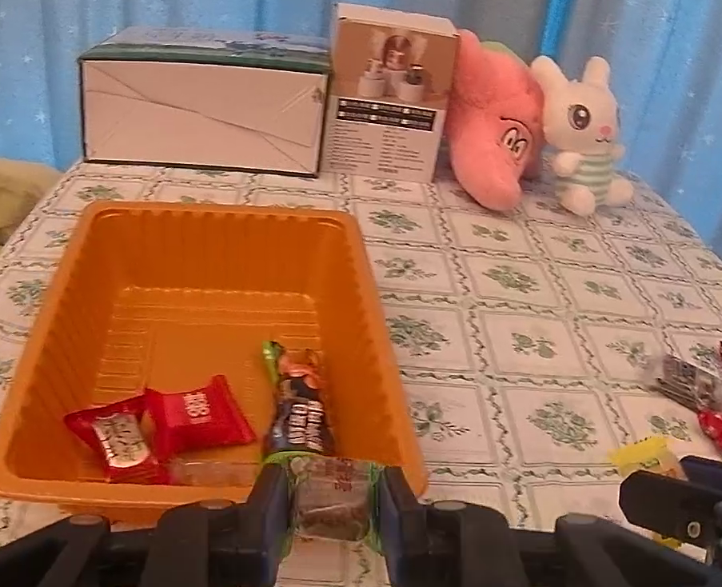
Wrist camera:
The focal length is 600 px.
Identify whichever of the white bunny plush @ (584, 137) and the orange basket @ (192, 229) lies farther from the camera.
That would be the white bunny plush.
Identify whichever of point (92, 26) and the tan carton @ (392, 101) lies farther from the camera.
That would be point (92, 26).
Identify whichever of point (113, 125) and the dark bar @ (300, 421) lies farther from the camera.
That would be point (113, 125).
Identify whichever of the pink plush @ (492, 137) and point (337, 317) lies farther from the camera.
That would be the pink plush @ (492, 137).
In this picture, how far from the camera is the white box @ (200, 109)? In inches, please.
That's 23.9 in.
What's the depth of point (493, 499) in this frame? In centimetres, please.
The depth is 34.8 cm.
